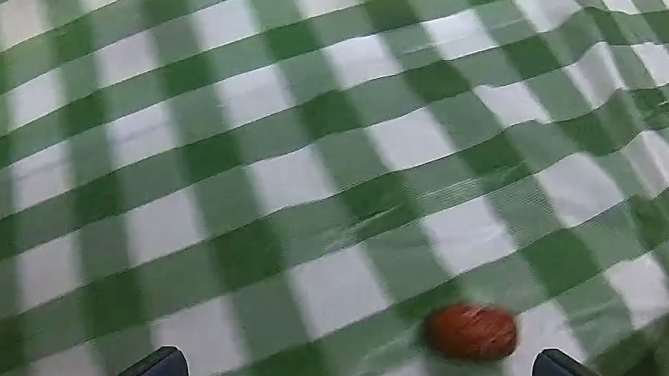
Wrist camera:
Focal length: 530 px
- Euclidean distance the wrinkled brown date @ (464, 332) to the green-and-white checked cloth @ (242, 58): 7.4 in.
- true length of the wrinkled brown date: 1.4 in.
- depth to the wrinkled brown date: 7.4 in.
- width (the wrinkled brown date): 0.8 in.
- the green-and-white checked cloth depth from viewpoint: 10.9 in.
